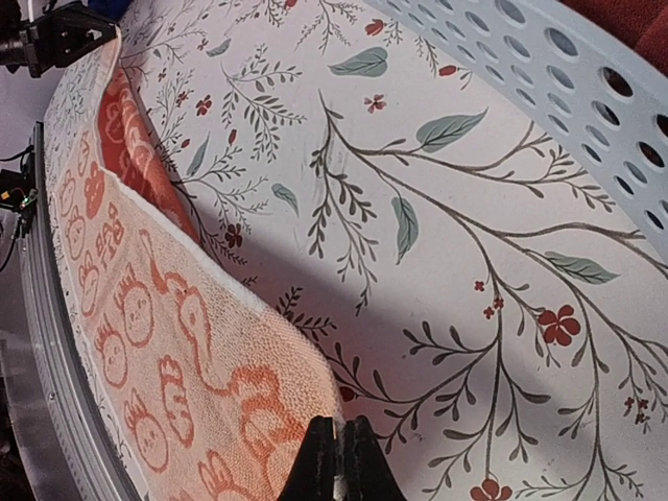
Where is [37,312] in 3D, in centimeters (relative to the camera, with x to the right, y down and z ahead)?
(-42.1, 9.1, 37.3)

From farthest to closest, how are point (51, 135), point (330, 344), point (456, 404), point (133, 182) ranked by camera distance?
point (51, 135) → point (133, 182) → point (330, 344) → point (456, 404)

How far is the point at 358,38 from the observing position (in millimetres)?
168

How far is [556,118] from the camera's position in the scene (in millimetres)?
96

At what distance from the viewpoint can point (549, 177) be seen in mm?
118

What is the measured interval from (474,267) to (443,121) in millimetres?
63

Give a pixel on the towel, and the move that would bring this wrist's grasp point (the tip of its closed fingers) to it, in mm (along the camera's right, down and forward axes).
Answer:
(157, 313), offset (-121, -8, 122)

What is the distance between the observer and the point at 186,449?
19.1 centimetres

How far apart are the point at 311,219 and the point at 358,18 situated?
0.118 m

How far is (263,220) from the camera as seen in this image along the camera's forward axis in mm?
182

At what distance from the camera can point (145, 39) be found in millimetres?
308

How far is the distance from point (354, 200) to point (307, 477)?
0.117 metres

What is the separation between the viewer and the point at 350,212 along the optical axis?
158 millimetres

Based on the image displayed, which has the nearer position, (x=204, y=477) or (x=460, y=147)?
(x=460, y=147)

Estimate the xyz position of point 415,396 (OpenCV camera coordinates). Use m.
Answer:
(0.032, 0.060, 0.133)

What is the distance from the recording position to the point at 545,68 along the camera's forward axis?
0.241ft

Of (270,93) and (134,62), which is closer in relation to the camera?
(270,93)

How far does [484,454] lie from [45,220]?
589 mm
